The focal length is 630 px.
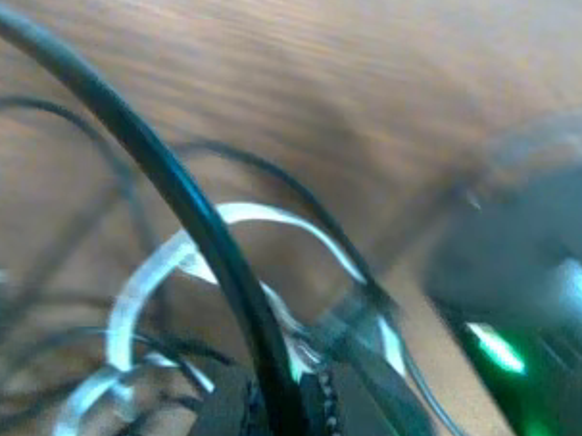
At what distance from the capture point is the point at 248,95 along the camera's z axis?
0.369 m

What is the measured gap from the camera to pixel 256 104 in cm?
36.9

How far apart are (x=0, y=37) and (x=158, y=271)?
0.471 ft

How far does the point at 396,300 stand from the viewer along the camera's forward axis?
14.82 inches

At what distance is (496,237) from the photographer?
137 millimetres

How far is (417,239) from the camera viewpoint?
1.301ft

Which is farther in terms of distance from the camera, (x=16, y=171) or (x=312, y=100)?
(x=312, y=100)

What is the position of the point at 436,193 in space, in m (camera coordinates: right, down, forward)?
(0.097, -0.017, 0.415)

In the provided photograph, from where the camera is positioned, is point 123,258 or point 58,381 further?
point 123,258

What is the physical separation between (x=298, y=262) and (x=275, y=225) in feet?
0.080

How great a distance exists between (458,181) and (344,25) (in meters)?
0.131

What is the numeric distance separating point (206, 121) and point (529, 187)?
0.235 m

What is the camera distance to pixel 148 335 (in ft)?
1.003

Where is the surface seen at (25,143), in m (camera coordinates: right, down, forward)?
(-0.130, -0.037, 0.303)

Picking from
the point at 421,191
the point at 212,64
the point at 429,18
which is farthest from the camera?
the point at 429,18

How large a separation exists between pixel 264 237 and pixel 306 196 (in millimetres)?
39

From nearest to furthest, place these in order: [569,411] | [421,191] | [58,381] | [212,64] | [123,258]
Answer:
1. [569,411]
2. [58,381]
3. [123,258]
4. [212,64]
5. [421,191]

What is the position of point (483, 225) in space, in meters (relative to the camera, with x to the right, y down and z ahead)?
(0.044, 0.002, 0.144)

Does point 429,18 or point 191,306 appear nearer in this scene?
point 191,306

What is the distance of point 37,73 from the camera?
31.5 cm

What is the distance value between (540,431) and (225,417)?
0.278ft

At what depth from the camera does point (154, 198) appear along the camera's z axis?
0.326 meters

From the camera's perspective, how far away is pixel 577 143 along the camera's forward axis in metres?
0.495
